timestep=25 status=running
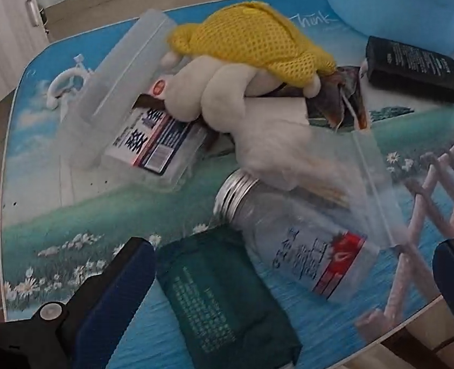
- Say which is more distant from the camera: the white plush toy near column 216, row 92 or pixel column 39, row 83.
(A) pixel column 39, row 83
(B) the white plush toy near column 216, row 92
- (A) pixel column 39, row 83
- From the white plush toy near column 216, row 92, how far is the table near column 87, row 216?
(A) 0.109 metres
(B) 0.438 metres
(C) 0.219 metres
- (A) 0.109 metres
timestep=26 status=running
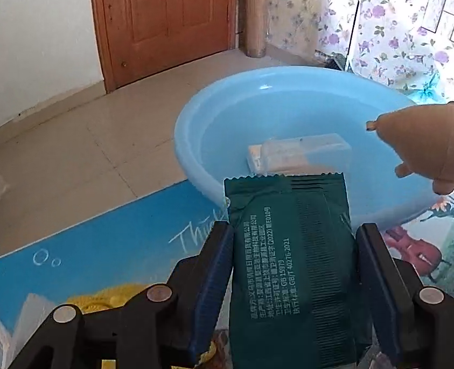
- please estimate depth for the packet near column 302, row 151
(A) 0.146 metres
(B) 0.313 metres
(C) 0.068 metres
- (B) 0.313 metres
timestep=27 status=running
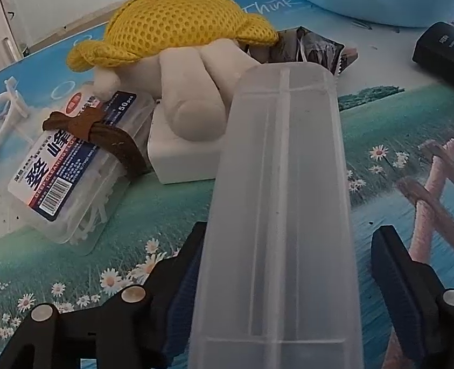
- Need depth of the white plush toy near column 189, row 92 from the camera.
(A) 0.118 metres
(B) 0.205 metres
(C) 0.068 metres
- (A) 0.118 metres
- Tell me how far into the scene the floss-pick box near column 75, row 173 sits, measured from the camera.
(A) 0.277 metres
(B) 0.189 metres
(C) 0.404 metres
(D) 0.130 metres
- (D) 0.130 metres
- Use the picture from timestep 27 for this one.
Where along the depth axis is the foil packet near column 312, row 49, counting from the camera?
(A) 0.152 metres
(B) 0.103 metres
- (A) 0.152 metres
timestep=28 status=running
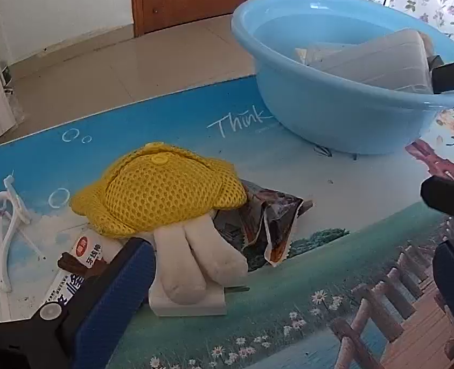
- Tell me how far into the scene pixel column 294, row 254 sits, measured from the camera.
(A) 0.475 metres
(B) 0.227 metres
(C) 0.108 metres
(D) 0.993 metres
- (B) 0.227 metres
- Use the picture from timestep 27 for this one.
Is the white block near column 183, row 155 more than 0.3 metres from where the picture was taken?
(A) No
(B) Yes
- (A) No
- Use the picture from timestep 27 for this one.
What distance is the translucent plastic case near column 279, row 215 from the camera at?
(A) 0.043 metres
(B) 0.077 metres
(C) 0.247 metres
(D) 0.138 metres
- (B) 0.077 metres
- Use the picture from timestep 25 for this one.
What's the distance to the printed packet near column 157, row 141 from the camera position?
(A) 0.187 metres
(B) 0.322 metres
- (A) 0.187 metres
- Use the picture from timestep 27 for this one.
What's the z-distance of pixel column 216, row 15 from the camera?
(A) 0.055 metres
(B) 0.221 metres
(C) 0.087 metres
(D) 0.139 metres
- (D) 0.139 metres
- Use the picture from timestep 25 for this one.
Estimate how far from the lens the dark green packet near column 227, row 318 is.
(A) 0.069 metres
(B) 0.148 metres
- (B) 0.148 metres
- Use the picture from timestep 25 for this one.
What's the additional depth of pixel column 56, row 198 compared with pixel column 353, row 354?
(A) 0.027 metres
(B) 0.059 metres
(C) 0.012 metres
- (B) 0.059 metres
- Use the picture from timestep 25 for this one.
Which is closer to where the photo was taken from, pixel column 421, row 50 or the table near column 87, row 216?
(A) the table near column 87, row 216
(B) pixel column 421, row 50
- (A) the table near column 87, row 216
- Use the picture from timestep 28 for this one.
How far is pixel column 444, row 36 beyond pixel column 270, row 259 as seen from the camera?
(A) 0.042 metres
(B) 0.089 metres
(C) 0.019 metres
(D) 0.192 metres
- (B) 0.089 metres
